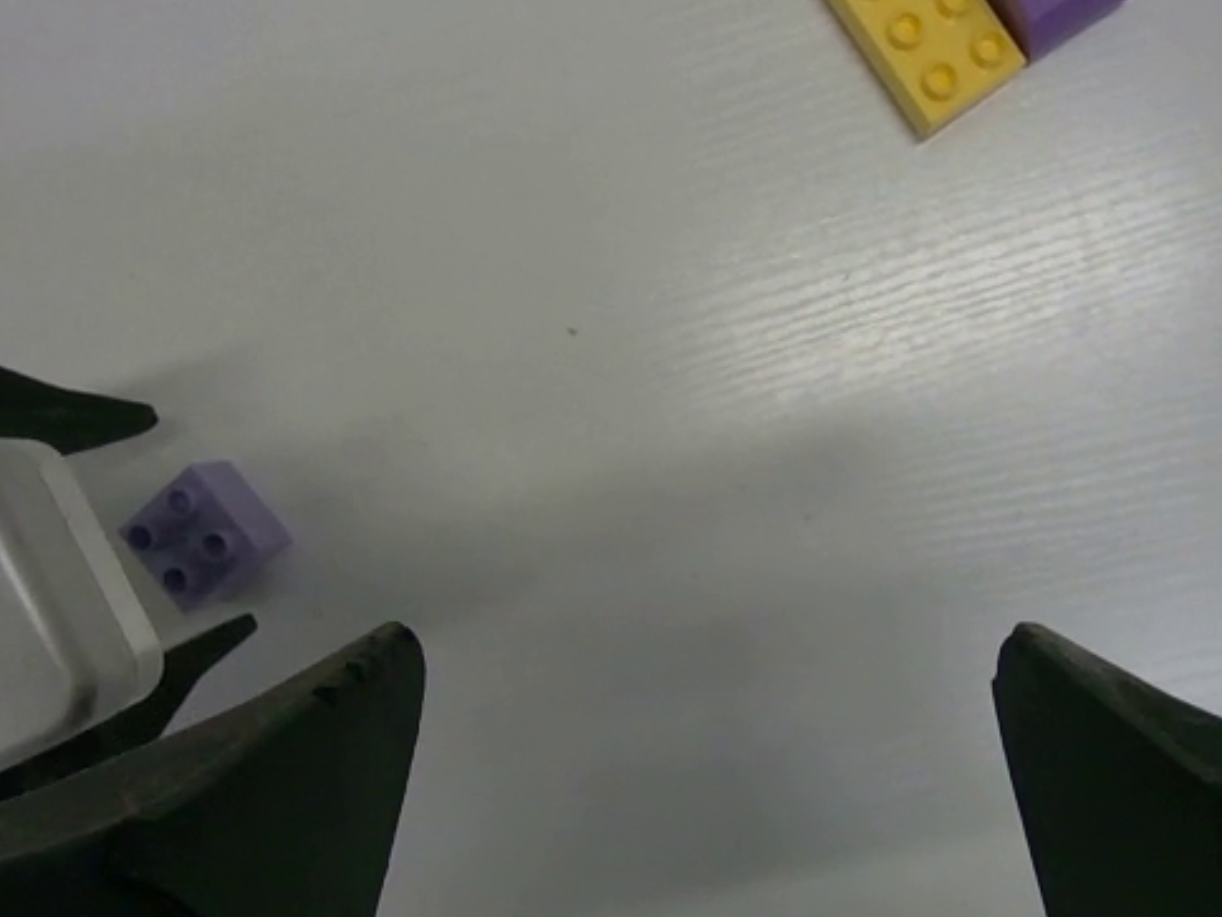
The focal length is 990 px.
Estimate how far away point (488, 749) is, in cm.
29.5
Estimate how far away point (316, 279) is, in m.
0.288
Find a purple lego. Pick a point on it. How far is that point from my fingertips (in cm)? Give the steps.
Where the fingertips would meet: at (695, 644), depth ≈ 14.9 cm
Purple lego: at (205, 534), depth ≈ 27.7 cm
Forward = object depth - fingertip depth = 27.7 - 14.9 = 12.8 cm
Right of the fingertips ≈ -14.0 cm
Down from the fingertips ≈ -1.1 cm
Total distance = √(forward² + right² + down²) = √(12.8² + (-14.0)² + (-1.1)²) = 19.0 cm
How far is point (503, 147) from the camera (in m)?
0.279
